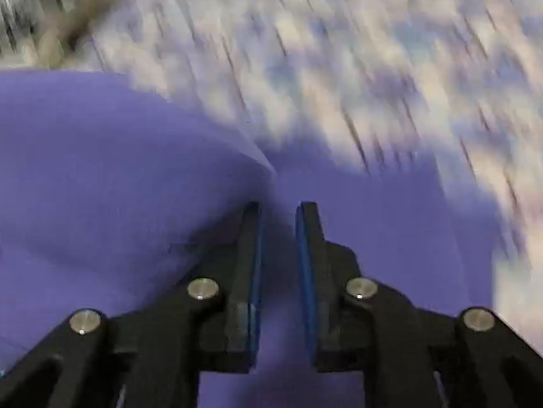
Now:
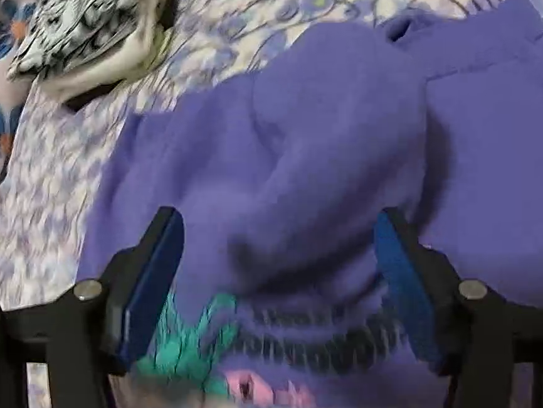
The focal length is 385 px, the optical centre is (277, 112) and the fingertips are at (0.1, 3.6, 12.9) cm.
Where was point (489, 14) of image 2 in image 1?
[386, 171]
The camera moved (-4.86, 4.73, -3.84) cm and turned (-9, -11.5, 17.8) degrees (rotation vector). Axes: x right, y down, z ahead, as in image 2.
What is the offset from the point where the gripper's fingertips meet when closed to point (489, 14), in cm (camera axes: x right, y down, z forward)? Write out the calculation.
Same point in image 1: (386, 171)
Lens distortion: too large to triangulate
Estimated depth ≈ 26.9 cm
Right of the camera ≈ 17.0 cm
Down from the camera ≈ -7.8 cm
Offset = (right, down, depth) − fingertips = (17.0, -7.8, 26.9) − (0.1, 3.6, 12.9) = (16.9, -11.4, 14.0) cm
Is that point where the fingertips would close? no
